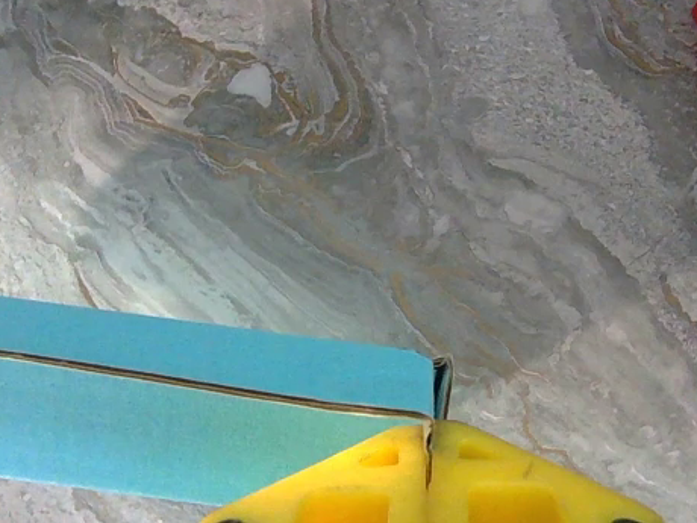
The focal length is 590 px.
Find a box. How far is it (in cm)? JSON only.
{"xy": [81, 397], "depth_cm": 9.4}
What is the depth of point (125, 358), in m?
0.10
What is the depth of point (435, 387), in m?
0.10
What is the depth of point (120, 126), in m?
0.26
